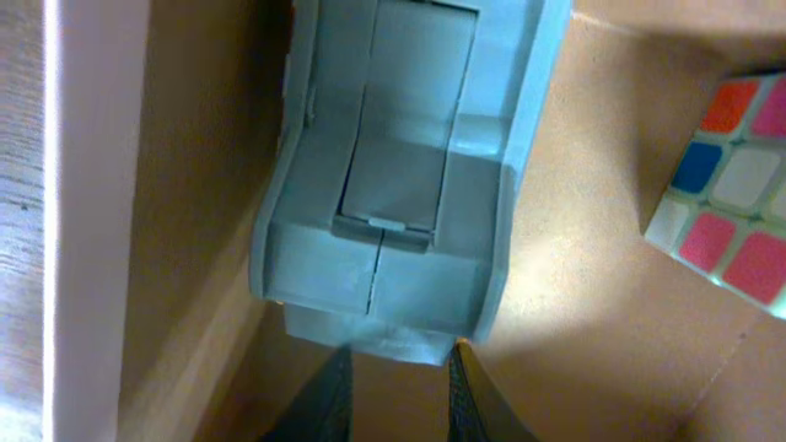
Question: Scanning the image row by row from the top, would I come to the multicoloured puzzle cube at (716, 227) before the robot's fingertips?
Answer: Yes.

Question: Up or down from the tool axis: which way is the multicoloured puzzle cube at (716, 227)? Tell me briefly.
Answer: The gripper should go up.

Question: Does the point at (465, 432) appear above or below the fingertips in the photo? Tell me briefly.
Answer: The point at (465, 432) appears below the fingertips in the photo.

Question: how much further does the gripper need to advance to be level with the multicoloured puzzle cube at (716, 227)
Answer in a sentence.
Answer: The axial distance from the jaws to the multicoloured puzzle cube at (716, 227) is 3.0 centimeters.

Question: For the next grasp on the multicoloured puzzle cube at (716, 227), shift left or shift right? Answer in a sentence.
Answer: The multicoloured puzzle cube at (716, 227) lies to the gripper's right.

